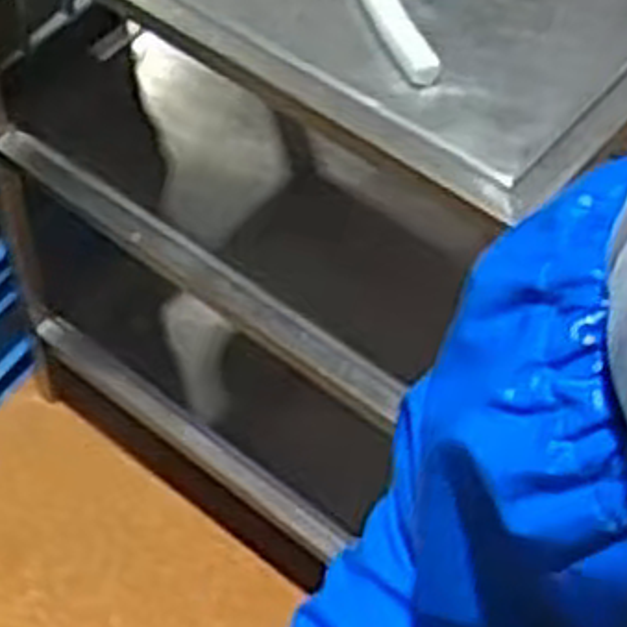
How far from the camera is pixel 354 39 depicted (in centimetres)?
109.9

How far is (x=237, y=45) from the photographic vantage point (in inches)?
42.86

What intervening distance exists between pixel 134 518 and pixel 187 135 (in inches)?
20.27

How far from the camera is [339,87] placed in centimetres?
106.3

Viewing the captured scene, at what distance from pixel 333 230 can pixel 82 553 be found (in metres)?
0.578

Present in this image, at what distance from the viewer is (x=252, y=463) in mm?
1630

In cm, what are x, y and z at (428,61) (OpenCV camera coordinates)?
(8.4, -18.5, 106.5)

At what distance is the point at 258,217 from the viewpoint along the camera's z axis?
4.585 feet

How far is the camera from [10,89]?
1488mm

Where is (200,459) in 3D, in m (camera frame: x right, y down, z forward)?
(-0.132, 0.170, 1.671)

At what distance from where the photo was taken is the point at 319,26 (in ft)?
3.640

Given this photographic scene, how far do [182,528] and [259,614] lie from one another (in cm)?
14.2

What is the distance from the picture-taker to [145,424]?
1.706 metres

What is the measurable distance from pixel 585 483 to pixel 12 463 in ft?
4.878

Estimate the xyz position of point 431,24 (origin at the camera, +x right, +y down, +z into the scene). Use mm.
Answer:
(89, -219, 1099)

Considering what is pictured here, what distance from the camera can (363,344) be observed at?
4.318ft

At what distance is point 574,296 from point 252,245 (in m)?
1.006

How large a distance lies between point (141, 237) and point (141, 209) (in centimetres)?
3.0
